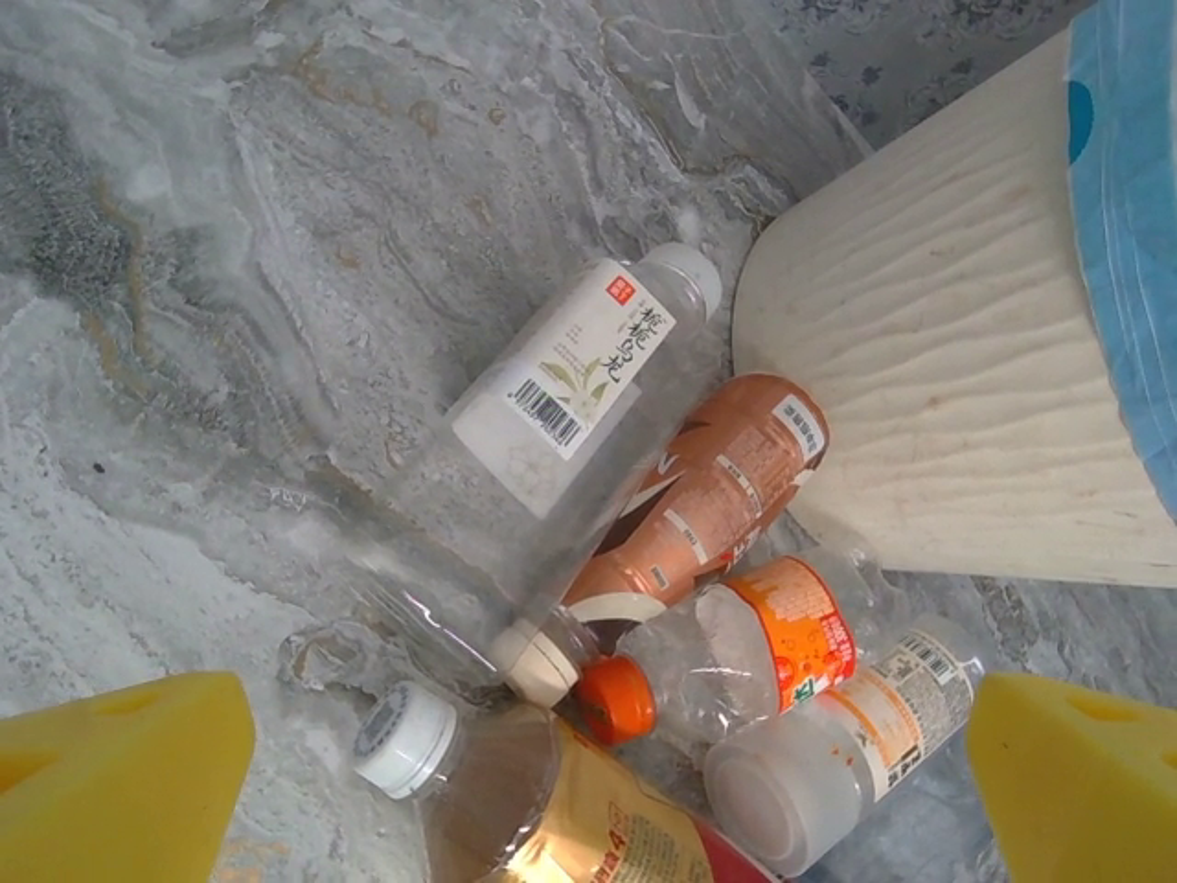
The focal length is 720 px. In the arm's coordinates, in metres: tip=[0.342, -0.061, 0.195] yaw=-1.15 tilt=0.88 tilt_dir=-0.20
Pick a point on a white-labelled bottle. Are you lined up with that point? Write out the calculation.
White-labelled bottle: at (552, 396)
Where the gripper would land if it went straight down: (297, 653)
Gap right in the picture ~ 0.064 m
Gap up in the picture ~ 0.085 m
Picture right, in the arm's axes = (cos(yaw), sin(yaw)) = (cos(-1.15), sin(-1.15)) = (0.408, -0.913)
Picture up, in the arm's axes = (-sin(yaw), cos(yaw)) = (0.913, 0.408)
Move = gap right * picture right + gap up * picture up = 0.064 * (0.408, -0.913) + 0.085 * (0.913, 0.408) = (0.104, -0.024) m
New position = tip + move = (0.342, -0.061) + (0.104, -0.024) = (0.446, -0.085) m
Length of the move = sqrt(0.104**2 + (-0.024)**2) = 0.107 m
Lined up (within 0.02 m)? 0.107 >= 0.02, so no
